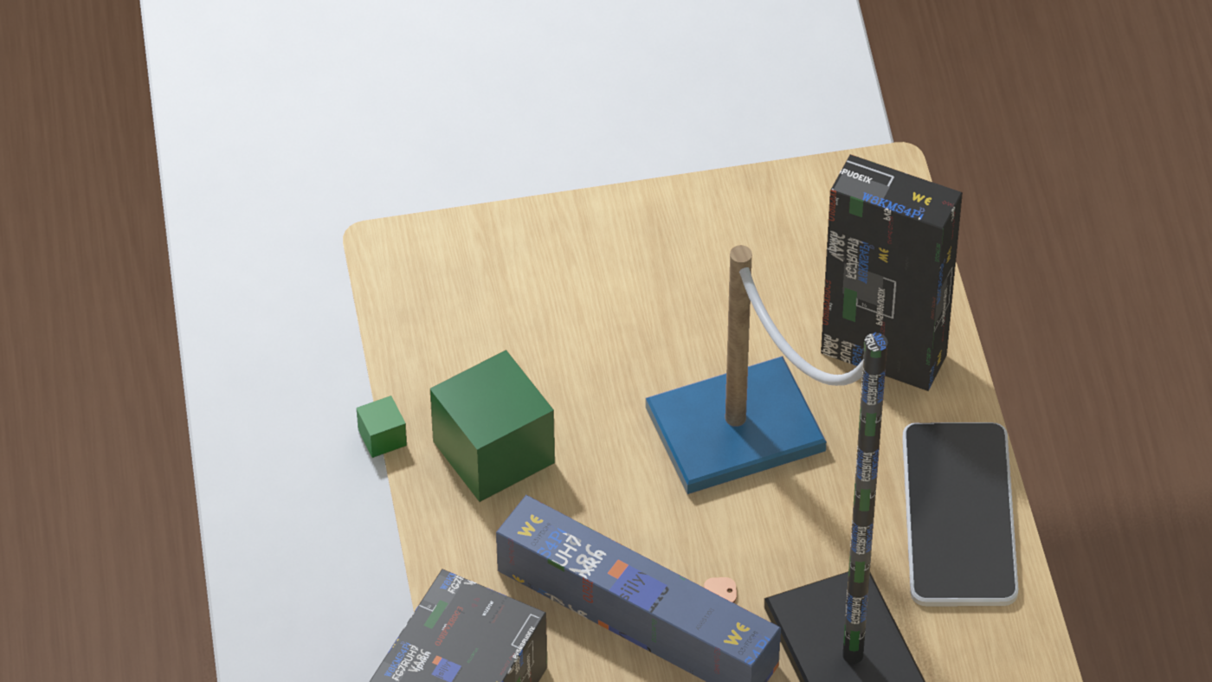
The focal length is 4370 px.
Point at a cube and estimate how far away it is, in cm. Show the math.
Location: (493, 425)
Endpoints: (464, 371), (521, 480)
Span in the image = √((521 − 464)² + (480 − 371)²) = 123 px
Real span ≈ 8.4 cm
Distance from the camera = focal length × real span / span in the image = 4370 × 8.4 / 123 = 298.4 cm
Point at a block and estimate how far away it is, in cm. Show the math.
Location: (381, 426)
Endpoints: (372, 401), (390, 451)
Span in the image = √((390 − 372)² + (451 − 401)²) = 53 px
Real span ≈ 3.6 cm
Distance from the camera = focal length × real span / span in the image = 4370 × 3.6 / 53 = 296.8 cm
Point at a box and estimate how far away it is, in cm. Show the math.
Location: (635, 596)
Endpoints: (499, 527), (774, 670)
Span in the image = √((774 − 499)² + (670 − 527)²) = 310 px
Real span ≈ 20.6 cm
Distance from the camera = focal length × real span / span in the image = 4370 × 20.6 / 310 = 290.4 cm
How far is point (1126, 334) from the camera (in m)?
4.08
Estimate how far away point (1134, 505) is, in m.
3.96
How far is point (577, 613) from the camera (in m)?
2.91
